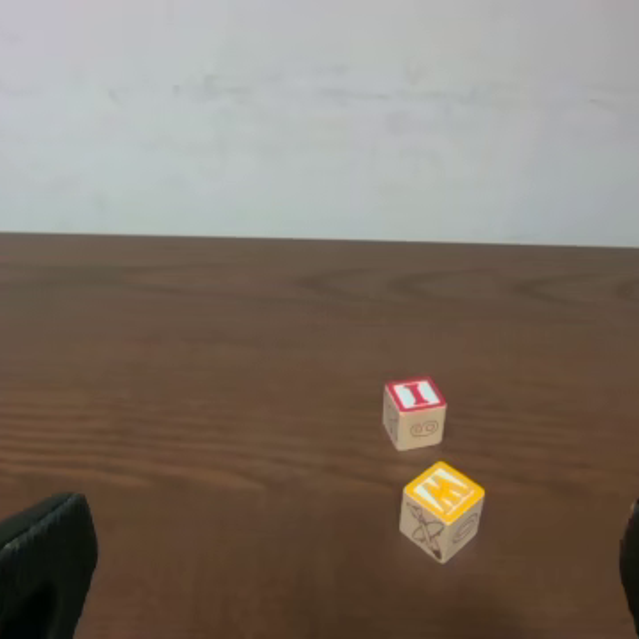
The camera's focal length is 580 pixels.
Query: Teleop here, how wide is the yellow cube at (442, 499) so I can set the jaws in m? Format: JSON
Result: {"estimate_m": 0.043}
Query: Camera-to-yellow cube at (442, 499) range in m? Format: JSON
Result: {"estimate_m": 0.276}
